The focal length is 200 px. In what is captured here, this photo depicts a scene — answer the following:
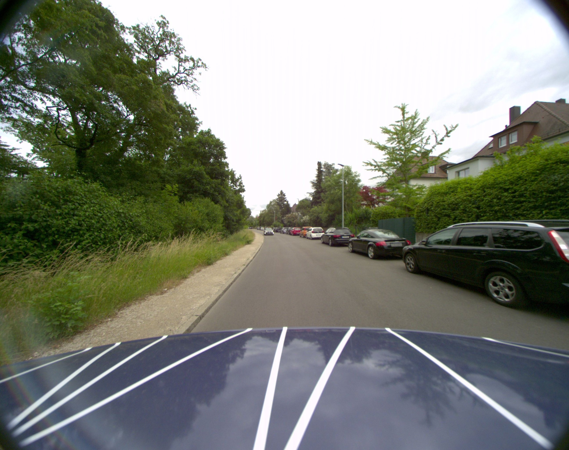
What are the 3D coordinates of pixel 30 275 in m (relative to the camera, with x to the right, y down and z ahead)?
(-4.91, 0.92, 3.84)

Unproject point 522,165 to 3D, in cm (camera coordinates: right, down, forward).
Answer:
(778, -203, 657)

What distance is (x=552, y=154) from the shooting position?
5.79m

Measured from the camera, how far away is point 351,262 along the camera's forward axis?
9022 millimetres

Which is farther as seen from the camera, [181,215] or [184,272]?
[181,215]

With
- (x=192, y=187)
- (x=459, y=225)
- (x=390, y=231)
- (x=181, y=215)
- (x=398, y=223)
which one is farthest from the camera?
(x=192, y=187)

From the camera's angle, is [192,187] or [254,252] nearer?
[254,252]

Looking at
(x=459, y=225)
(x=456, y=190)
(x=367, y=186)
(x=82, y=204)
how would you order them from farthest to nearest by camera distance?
(x=367, y=186), (x=456, y=190), (x=459, y=225), (x=82, y=204)

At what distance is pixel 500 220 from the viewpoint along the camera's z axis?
6.71 m

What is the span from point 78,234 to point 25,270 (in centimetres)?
101

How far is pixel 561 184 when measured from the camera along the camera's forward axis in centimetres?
530

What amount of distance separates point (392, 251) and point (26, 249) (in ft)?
34.8

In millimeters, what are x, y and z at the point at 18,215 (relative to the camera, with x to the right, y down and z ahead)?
(-5030, -211, 3757)

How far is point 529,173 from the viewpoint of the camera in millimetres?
6204

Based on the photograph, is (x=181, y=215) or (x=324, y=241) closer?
(x=181, y=215)

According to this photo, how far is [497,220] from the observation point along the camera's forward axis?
6.81 m

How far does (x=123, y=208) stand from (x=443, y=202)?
42.9ft

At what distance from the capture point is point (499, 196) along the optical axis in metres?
6.88

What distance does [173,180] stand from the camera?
62.7 feet

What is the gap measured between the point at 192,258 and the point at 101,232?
2.69 meters

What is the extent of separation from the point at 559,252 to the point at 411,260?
10.6 feet

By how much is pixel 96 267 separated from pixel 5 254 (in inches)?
50.4

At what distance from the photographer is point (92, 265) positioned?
399 centimetres
